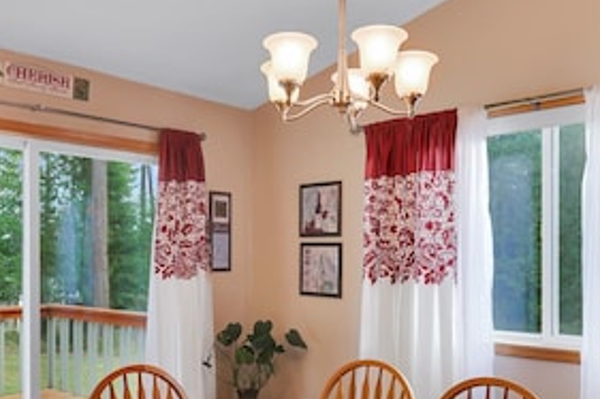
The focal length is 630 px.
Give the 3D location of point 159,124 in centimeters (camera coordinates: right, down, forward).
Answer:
(-85, -43, 381)

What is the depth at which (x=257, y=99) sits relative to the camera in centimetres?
421

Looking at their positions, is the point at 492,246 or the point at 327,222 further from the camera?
the point at 327,222

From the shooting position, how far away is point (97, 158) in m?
3.62

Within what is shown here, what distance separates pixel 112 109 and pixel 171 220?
27.9 inches

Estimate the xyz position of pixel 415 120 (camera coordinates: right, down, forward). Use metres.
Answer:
(0.61, -0.41, 3.41)

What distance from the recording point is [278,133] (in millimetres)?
4230

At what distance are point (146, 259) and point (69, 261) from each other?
0.48m

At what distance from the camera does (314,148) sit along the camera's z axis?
4.00 metres

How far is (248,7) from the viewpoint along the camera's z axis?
322cm

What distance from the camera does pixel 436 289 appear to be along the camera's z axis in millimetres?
3179

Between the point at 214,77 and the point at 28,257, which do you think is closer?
the point at 28,257

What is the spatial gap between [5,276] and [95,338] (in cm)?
68

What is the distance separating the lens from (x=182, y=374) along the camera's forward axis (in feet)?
11.7

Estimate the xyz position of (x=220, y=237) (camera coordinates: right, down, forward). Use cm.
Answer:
(-52, 27, 410)

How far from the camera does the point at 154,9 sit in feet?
10.1

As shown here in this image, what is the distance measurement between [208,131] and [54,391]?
6.06 feet

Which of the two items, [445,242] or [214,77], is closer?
[445,242]

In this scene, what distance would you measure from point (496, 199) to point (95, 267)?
2282mm

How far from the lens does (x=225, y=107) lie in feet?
13.8

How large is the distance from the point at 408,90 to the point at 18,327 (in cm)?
249
